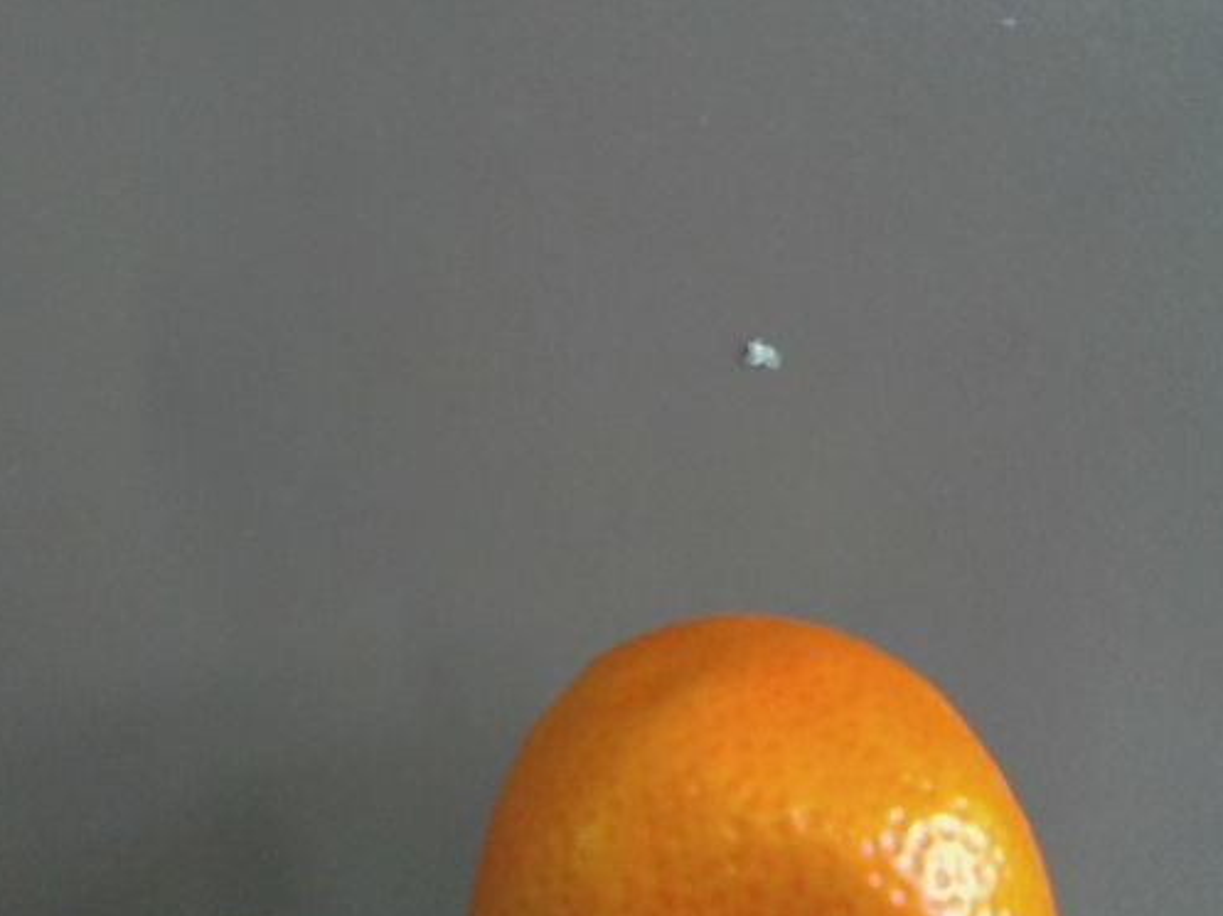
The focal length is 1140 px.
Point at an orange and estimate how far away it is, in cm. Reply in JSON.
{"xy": [741, 776], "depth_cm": 11.6}
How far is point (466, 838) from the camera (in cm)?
21.0
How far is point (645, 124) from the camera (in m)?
0.21
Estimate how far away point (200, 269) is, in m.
0.22
